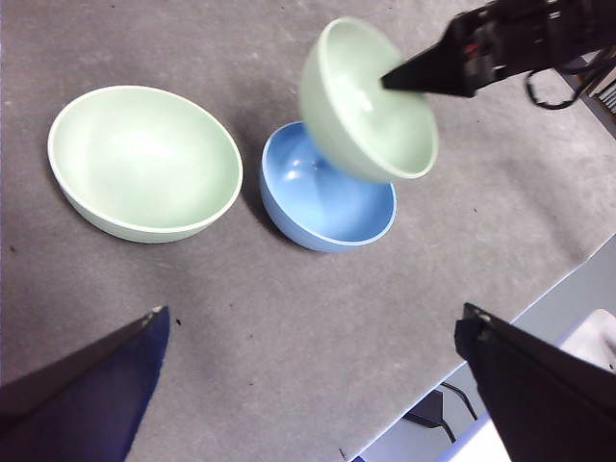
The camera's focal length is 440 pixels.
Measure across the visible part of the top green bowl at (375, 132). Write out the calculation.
Real span ≈ 12.2 cm
Edges: (323, 32), (399, 178)
Span in the image = sqrt((399 - 323)^2 + (178 - 32)^2) = 165 px
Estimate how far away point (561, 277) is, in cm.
56.7
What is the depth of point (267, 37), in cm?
55.3
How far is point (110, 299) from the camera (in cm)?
31.9
